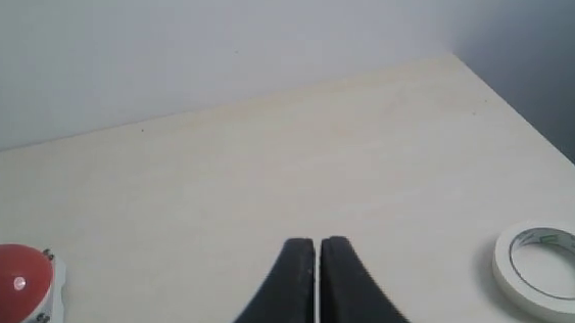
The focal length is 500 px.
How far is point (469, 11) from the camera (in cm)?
76.2
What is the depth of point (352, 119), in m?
0.685
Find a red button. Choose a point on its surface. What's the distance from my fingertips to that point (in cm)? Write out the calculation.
Where the fingertips would meet: pixel (318, 276), depth ~ 12.0 cm
Red button: pixel (19, 271), depth ~ 44.1 cm
Forward = object depth - fingertip depth = 44.1 - 12.0 = 32.1 cm
Right of the fingertips ~ -25.5 cm
Down from the fingertips ~ 8.5 cm
Total distance = sqrt(forward**2 + right**2 + down**2) = sqrt(32.1**2 + (-25.5)**2 + 8.5**2) = 41.9 cm
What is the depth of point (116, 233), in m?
0.552
